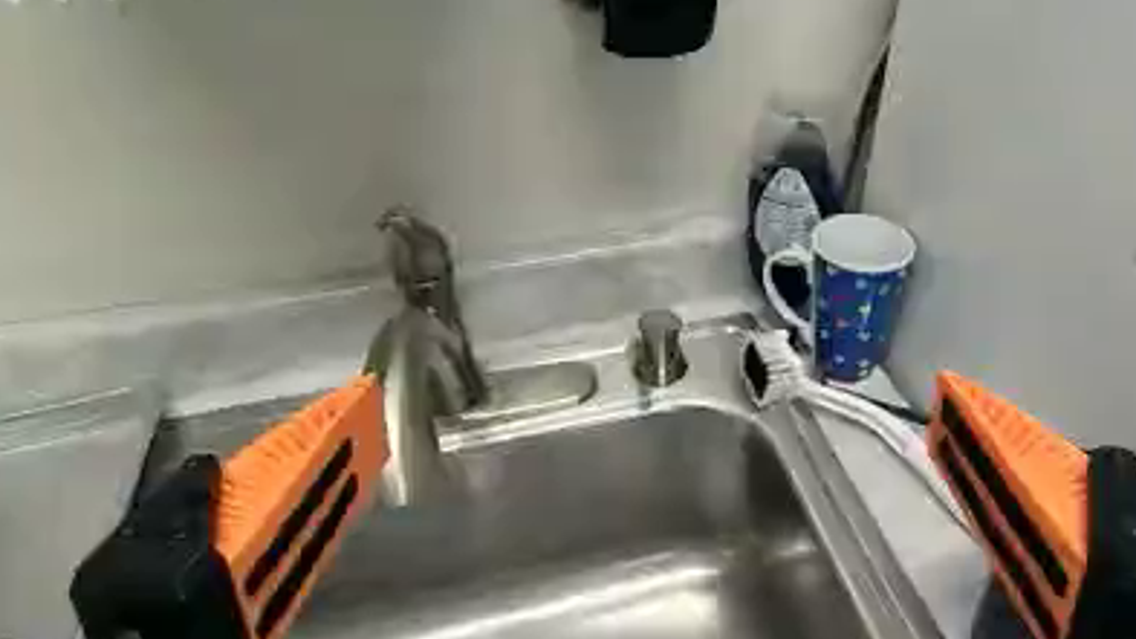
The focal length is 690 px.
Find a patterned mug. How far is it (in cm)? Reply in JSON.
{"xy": [859, 296], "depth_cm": 59.0}
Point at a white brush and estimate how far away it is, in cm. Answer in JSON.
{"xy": [776, 368], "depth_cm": 61.2}
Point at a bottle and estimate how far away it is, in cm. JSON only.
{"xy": [787, 198], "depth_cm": 64.2}
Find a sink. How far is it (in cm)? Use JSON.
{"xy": [570, 608], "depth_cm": 67.5}
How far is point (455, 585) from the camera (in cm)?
65.7
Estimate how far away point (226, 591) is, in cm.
11.6
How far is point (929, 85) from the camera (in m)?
0.558
